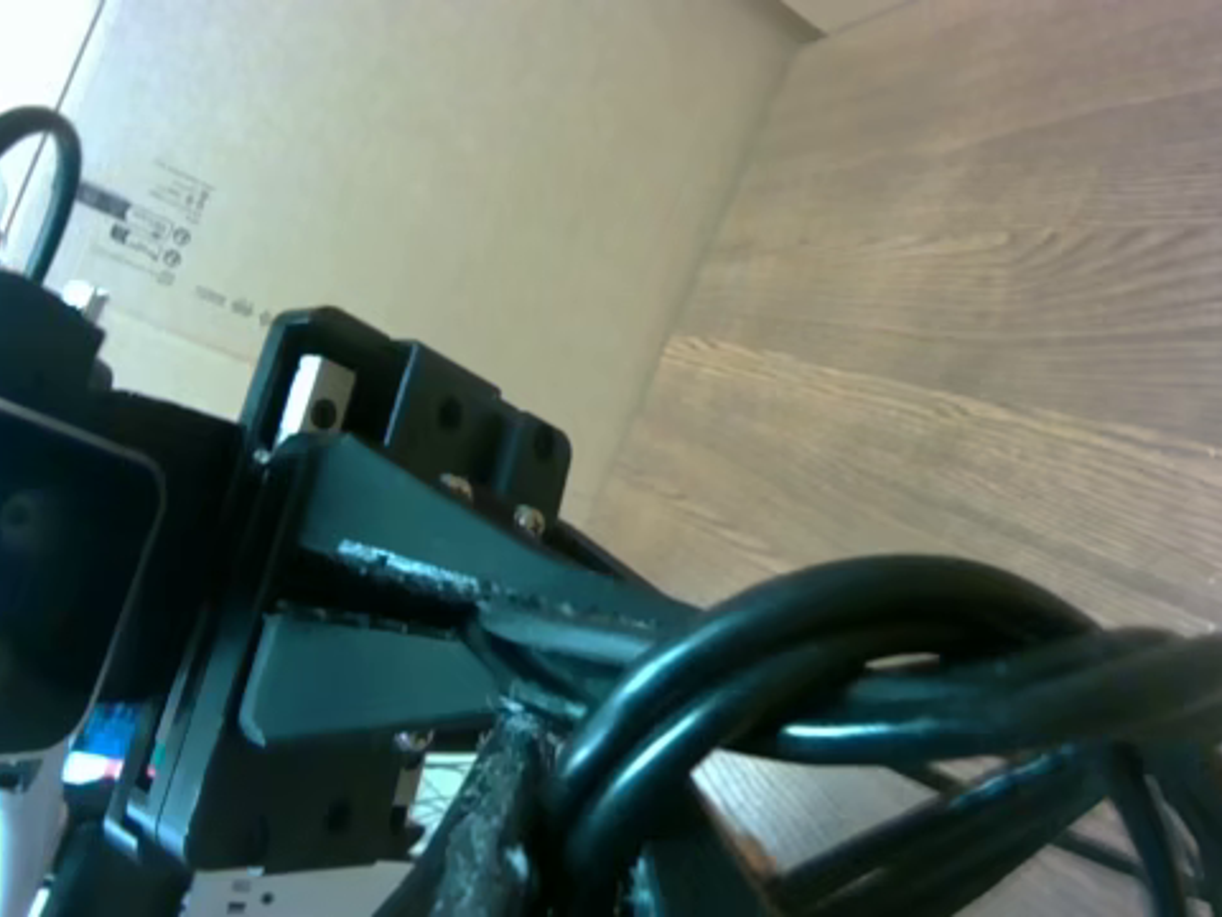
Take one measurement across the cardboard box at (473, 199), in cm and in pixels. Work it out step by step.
Actual span ~ 67.6 cm
Endpoints: (72, 85), (694, 263)
Span in pixels = sqrt((694 - 72)**2 + (263 - 85)**2) = 647 px
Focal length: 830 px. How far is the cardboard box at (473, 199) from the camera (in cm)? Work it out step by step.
Depth = focal length * actual span / span in pixels = 830 * 67.6 / 647 = 86.7 cm
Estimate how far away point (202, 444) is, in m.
0.141
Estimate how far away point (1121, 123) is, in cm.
53.5
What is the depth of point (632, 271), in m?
1.006
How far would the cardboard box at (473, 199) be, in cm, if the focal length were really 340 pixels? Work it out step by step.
Depth = focal length * actual span / span in pixels = 340 * 67.6 / 647 = 35.5 cm
